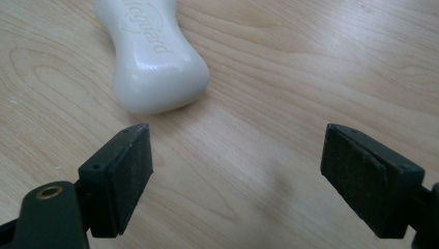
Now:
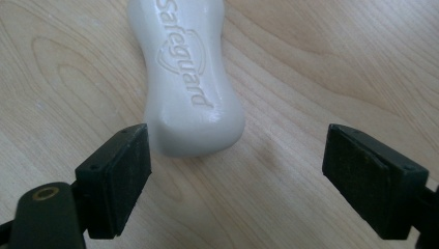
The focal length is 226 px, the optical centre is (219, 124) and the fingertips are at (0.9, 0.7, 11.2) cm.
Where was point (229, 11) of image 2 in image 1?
[183, 9]
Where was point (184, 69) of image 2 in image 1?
[145, 30]
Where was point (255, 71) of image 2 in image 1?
[214, 46]
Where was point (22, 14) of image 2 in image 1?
[2, 34]
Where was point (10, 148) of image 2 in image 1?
out of view
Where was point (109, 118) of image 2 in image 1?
[83, 102]
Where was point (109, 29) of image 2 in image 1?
[81, 34]
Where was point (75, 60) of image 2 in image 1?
[50, 61]
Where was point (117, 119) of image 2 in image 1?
[91, 101]
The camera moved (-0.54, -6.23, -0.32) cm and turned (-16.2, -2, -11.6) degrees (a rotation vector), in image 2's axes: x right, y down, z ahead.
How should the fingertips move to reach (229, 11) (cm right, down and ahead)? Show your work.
In image 1: (183, 9)
Lens distortion: small
With the camera's turn undone = (183, 9) rotated by (16.2, 2, 11.6) degrees = (220, -93)
Shift in y = -93 − 11 = -104 px
Pixels from centre = -93 − 124 = -217 px
Depth = (focal length × move down − pixels from centre × move ahead) ÷ shift = (226 × (-6.23) − (-217) × (-0.32)) ÷ (-104) = (-1407.98 − 69.44) ÷ (-104) = -1477.42 ÷ (-104) = 14.2 cm
Right of the camera = (x − centre x) × depth ÷ focal length = (229 − 219) × 14.2 ÷ 226 = 0.6 cm
Down from the camera = (y − centre y) × depth ÷ focal length = (11 − 124) × 14.2 ÷ 226 = -7.1 cm
Offset = (right, down, depth) − fingertips = (0.6, -7.1, 14.2) − (0.9, 0.7, 11.2) = (-0.3, -7.8, 3.0) cm
Is that point where the fingertips would close? no
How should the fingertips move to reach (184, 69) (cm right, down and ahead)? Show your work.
In image 1: (145, 30)
Lens distortion: small
With the camera's turn undone = (145, 30) rotated by (16.2, 2, 11.6) degrees = (172, -72)
Shift in y = -72 − 69 = -141 px
Pixels from centre = -72 − 124 = -196 px
Depth = (focal length × move down − pixels from centre × move ahead) ÷ shift = (226 × (-6.23) − (-196) × (-0.32)) ÷ (-141) = (-1407.98 − 62.72) ÷ (-141) = -1470.7 ÷ (-141) = 10.4 cm
Right of the camera = (x − centre x) × depth ÷ focal length = (184 − 219) × 10.4 ÷ 226 = -1.6 cm
Down from the camera = (y − centre y) × depth ÷ focal length = (69 − 124) × 10.4 ÷ 226 = -2.5 cm
Offset = (right, down, depth) − fingertips = (-1.6, -2.5, 10.4) − (0.9, 0.7, 11.2) = (-2.5, -3.2, -0.8) cm
Is that point where the fingertips would close? no
